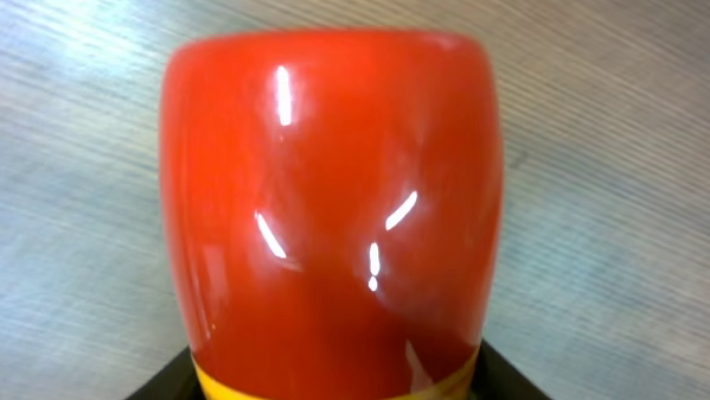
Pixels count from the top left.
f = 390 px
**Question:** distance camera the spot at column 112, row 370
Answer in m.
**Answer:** 0.122 metres

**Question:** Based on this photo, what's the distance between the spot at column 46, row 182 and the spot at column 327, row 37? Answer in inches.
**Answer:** 3.6 inches

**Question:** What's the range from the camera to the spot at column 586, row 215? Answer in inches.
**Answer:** 5.3 inches

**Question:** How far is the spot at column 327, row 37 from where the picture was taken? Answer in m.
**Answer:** 0.103 metres

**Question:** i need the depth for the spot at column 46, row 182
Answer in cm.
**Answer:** 11.0 centimetres

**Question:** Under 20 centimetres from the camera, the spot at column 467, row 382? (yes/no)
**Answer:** yes

